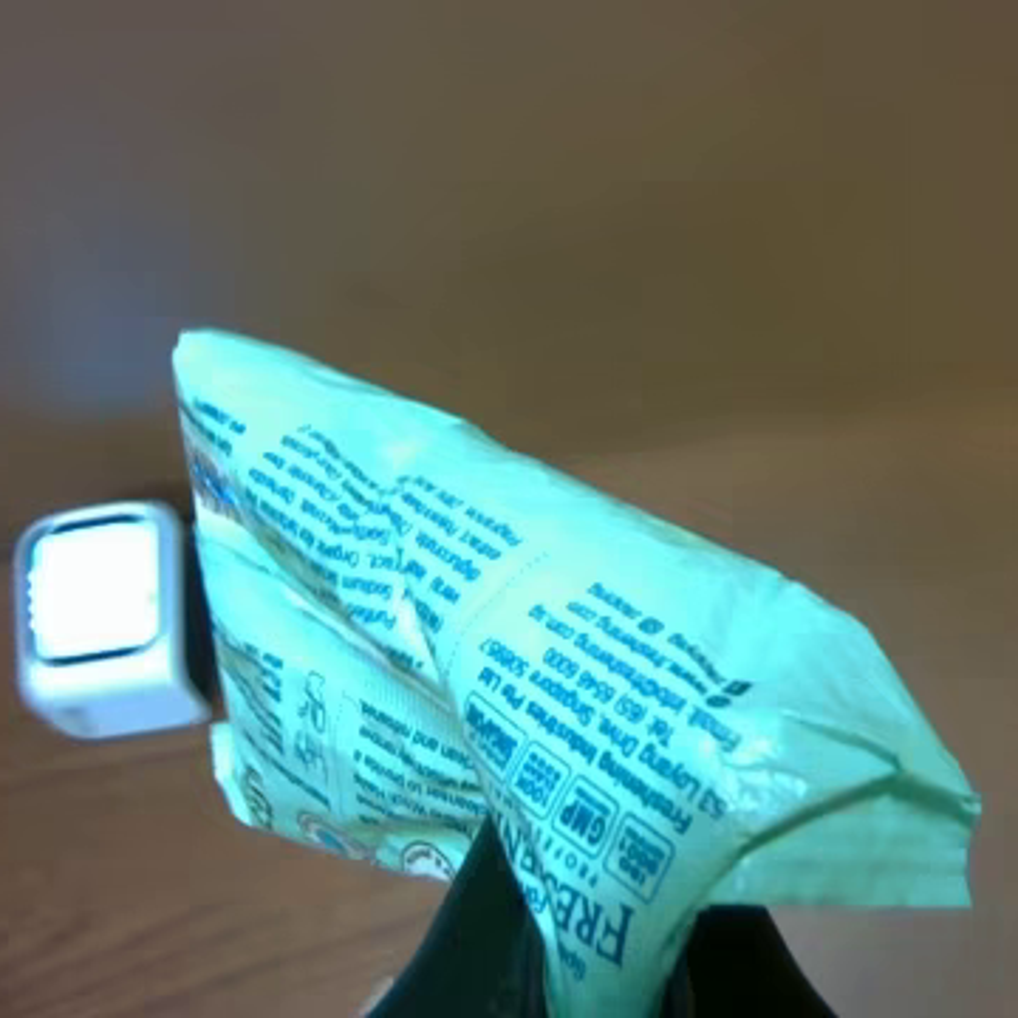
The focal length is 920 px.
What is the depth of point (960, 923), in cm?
46.5
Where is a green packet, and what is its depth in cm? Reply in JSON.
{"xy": [507, 654], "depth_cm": 7.9}
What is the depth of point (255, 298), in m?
0.484
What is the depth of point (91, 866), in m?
0.527
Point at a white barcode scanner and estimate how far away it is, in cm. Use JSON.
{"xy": [111, 617], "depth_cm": 52.8}
